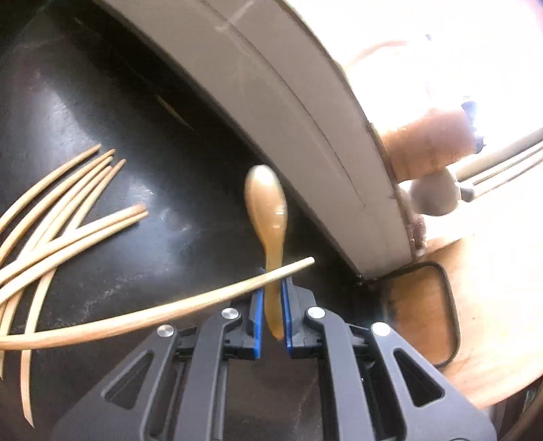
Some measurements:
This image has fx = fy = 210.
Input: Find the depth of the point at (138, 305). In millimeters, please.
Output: approx. 114mm
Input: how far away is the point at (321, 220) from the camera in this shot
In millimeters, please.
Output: approx. 335mm
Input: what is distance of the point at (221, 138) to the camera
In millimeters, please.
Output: approx. 234mm
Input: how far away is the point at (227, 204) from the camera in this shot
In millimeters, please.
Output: approx. 231mm
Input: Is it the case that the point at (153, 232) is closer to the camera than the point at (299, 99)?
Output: yes
